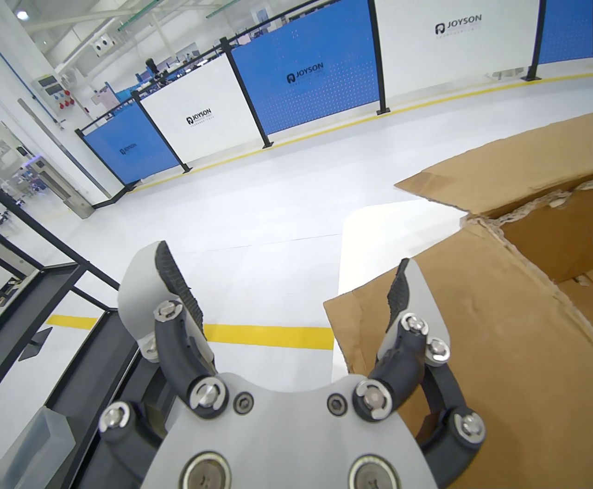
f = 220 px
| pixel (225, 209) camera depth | 205 centimeters |
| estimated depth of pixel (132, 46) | 480 centimeters |
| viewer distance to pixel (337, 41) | 201 centimeters |
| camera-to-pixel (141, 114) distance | 282 centimeters |
